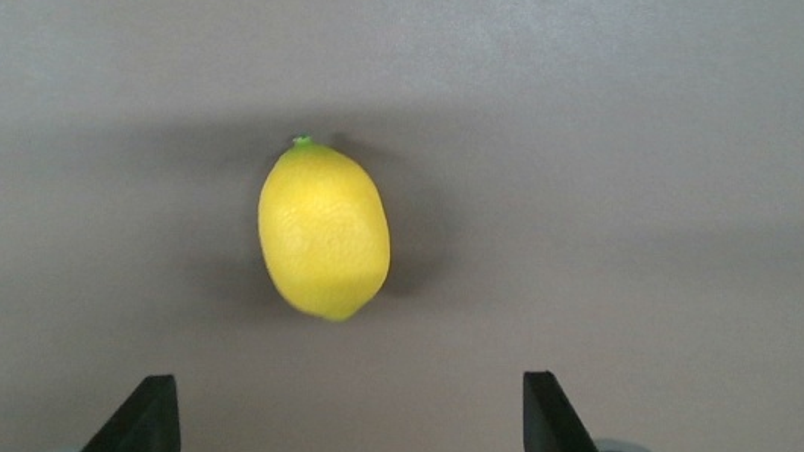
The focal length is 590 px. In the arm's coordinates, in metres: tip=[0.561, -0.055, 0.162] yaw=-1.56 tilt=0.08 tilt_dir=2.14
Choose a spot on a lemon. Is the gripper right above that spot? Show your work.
Lemon: at (323, 237)
Going straight down, the gripper lands at: (381, 256)
Error right in the picture ~ -0.025 m
Error up in the picture ~ 0.012 m
Picture right, in the arm's axes = (cos(yaw), sin(yaw)) = (cos(-1.56), sin(-1.56)) = (0.011, -1.000)
Picture up, in the arm's axes = (-sin(yaw), cos(yaw)) = (1.000, 0.011)
Move = error right * picture right + error up * picture up = -0.025 * (0.011, -1.000) + 0.012 * (1.000, 0.011) = (0.012, 0.025) m
Target = tip + move = (0.561, -0.055) + (0.012, 0.025) = (0.573, -0.030) m
Length of the move = sqrt(0.012**2 + 0.025**2) = 0.028 m
Lined up (within 0.02 m)? 0.028 >= 0.02, so no
